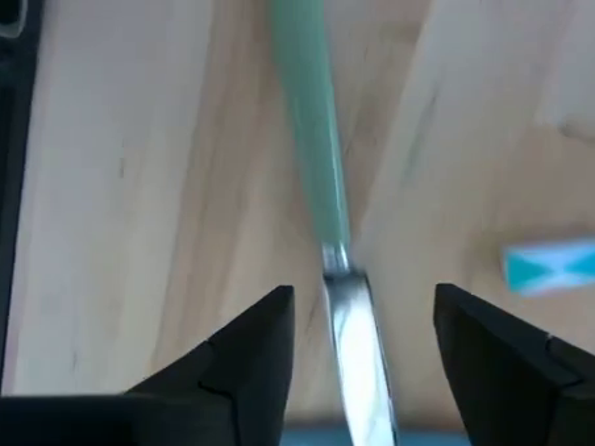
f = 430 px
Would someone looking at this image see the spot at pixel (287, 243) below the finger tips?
No.

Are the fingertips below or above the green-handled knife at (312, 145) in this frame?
Below.

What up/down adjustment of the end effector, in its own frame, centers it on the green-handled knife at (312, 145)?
31 millimetres up.

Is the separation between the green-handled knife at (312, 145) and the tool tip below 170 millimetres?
Yes.

